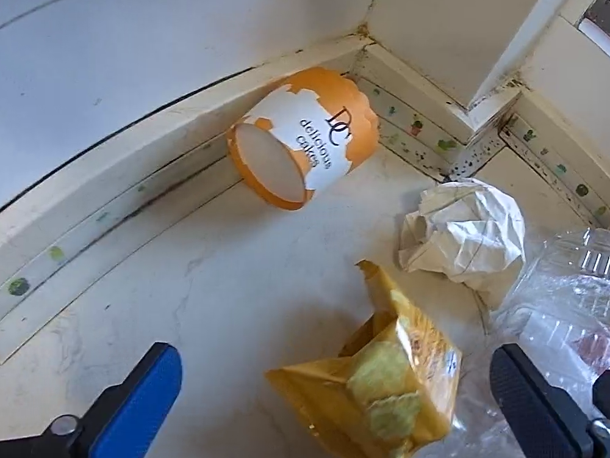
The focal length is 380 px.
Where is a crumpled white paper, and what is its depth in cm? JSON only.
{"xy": [461, 225], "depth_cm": 16.5}
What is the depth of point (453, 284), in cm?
19.2
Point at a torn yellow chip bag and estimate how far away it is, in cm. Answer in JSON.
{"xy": [382, 390], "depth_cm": 10.6}
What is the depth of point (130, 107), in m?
0.130
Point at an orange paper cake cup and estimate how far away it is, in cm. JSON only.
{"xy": [303, 145], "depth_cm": 14.9}
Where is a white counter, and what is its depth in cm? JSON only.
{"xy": [222, 291], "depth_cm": 15.7}
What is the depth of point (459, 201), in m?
0.175
